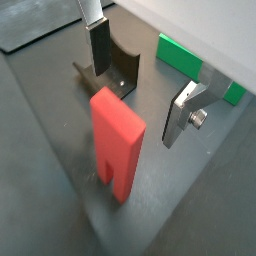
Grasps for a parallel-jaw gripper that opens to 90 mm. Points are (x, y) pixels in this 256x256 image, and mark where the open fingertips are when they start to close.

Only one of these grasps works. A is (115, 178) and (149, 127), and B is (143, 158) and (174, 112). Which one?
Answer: A

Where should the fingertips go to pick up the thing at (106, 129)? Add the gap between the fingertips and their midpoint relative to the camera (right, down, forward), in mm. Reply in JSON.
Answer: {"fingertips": [[84, 130], [149, 136]], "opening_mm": 82, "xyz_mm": [-11, 5, 196]}

